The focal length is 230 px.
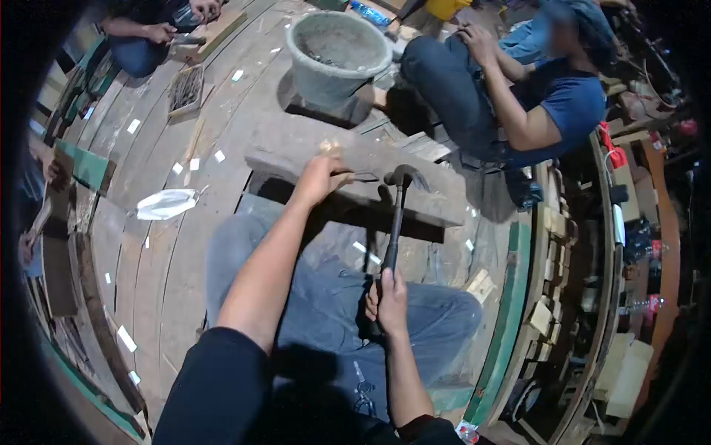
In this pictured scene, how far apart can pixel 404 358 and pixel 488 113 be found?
700 millimetres

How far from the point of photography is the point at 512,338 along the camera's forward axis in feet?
2.363

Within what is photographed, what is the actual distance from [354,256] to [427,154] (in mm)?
373

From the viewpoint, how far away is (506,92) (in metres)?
0.456

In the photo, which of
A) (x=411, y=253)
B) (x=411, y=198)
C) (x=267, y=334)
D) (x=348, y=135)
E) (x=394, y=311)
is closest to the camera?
(x=267, y=334)

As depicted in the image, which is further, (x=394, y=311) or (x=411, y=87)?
(x=411, y=87)

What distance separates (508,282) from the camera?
2.612 feet

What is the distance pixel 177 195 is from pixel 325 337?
0.504 m

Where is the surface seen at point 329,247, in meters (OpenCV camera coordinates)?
(-0.088, 0.076, 0.584)

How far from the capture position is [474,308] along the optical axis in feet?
1.422

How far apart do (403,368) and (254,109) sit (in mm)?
743

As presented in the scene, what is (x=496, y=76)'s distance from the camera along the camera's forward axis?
0.449 m

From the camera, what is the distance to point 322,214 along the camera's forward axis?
1.884ft

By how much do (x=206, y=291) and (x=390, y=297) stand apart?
1.037 feet

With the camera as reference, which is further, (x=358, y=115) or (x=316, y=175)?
(x=358, y=115)

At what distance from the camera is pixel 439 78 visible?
476mm

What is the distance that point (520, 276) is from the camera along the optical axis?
2.557 ft

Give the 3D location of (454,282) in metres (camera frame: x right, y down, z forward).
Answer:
(0.315, 0.223, 0.720)

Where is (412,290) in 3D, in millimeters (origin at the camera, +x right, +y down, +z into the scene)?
(110, 163, 487)

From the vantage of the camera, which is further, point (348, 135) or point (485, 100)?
point (485, 100)

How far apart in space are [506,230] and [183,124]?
1.282 meters

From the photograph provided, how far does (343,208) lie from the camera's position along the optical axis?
0.585m

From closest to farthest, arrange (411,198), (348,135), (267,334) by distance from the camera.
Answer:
(267,334) < (348,135) < (411,198)
